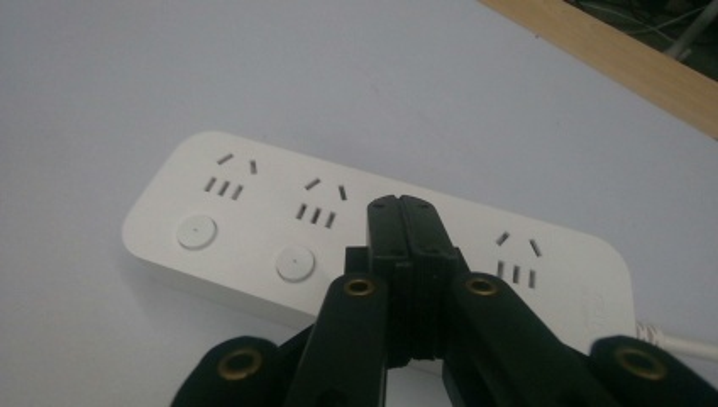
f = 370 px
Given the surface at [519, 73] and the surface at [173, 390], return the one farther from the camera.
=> the surface at [519, 73]
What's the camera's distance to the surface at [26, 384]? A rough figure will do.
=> approximately 14 centimeters
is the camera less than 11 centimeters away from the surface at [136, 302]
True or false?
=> false
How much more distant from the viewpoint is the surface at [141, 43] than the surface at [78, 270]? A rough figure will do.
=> approximately 8 centimeters
